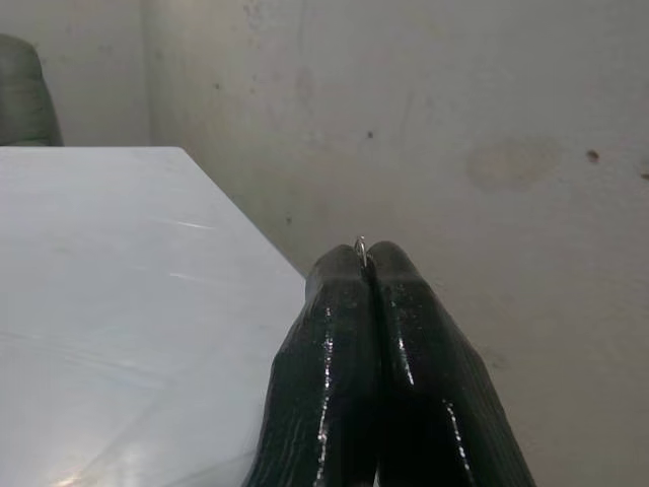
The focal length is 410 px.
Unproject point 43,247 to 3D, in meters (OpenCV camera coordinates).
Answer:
(-0.282, 0.010, 0.406)

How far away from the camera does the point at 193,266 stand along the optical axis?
0.394 m

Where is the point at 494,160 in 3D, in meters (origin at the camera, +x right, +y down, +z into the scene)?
(0.141, -0.064, 0.347)

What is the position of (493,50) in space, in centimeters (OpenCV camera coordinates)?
(13.5, -15.1, 33.5)

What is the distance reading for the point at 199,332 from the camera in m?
0.303

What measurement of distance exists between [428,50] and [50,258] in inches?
16.15

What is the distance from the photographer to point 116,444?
0.212 meters

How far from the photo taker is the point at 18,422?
0.219 meters

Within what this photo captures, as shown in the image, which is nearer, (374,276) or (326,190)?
(374,276)

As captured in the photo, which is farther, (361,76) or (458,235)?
(361,76)

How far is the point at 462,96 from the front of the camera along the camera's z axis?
0.366 metres

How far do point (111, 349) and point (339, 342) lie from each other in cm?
26.7

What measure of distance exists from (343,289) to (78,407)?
0.231m

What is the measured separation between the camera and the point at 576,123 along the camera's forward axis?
11.32 inches

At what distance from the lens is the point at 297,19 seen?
2.026ft

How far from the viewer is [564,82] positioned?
29.1 centimetres

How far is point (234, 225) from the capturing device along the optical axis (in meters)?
0.497

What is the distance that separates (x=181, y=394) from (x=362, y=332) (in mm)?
220

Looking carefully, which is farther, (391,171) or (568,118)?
(391,171)

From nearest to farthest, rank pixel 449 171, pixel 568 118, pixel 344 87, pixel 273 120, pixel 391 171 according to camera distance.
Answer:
pixel 568 118 → pixel 449 171 → pixel 391 171 → pixel 344 87 → pixel 273 120

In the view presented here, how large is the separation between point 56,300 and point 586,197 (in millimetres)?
405

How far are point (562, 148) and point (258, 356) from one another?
0.263 meters

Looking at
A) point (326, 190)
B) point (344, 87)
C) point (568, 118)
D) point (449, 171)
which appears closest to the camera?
point (568, 118)
